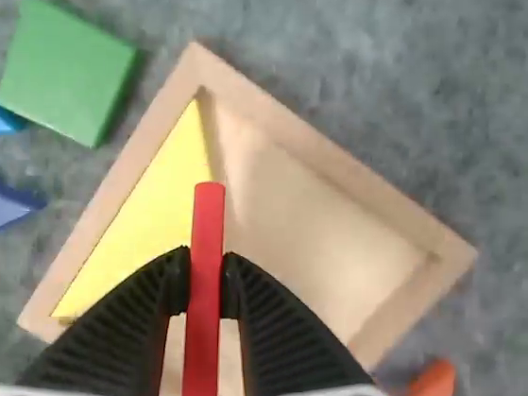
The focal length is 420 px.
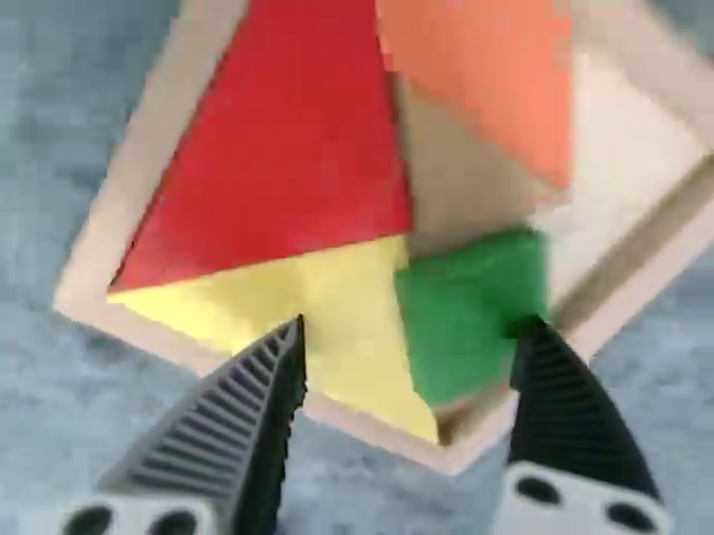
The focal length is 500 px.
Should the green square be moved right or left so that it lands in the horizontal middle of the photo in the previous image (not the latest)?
right
